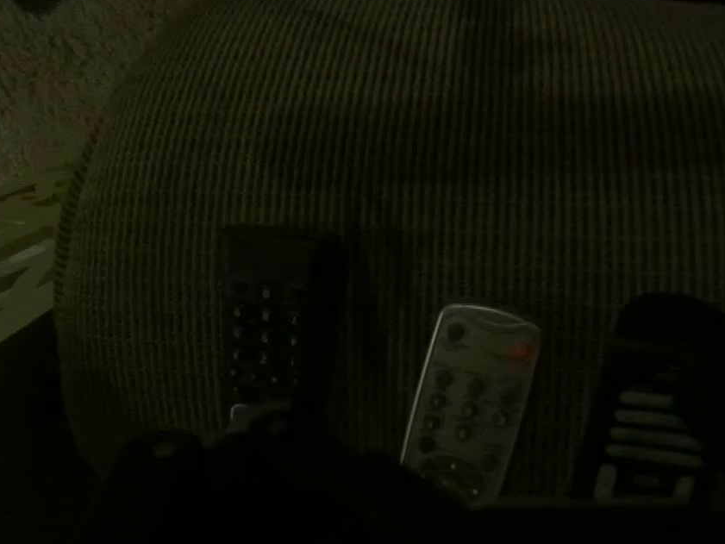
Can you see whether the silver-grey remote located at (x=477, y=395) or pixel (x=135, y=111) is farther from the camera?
pixel (x=135, y=111)
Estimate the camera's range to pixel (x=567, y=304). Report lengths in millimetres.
268
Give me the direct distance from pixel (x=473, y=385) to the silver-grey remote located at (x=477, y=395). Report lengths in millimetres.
4
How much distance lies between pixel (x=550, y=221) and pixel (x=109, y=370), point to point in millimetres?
231
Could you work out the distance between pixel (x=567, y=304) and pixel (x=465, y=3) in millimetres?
186
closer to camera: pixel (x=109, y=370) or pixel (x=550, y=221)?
pixel (x=550, y=221)
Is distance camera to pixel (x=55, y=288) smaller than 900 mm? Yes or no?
Yes.
